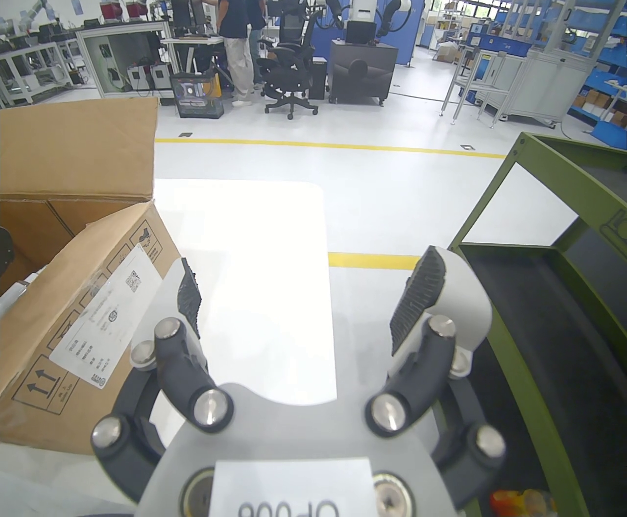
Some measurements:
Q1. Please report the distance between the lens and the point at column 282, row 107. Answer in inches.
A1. 110.7 in

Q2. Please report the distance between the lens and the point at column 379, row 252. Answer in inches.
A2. 50.4 in

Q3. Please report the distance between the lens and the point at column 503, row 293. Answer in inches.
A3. 22.6 in

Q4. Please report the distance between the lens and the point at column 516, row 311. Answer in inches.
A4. 21.3 in

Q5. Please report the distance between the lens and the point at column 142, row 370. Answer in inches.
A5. 2.9 in

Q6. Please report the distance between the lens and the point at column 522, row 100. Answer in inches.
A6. 99.8 in

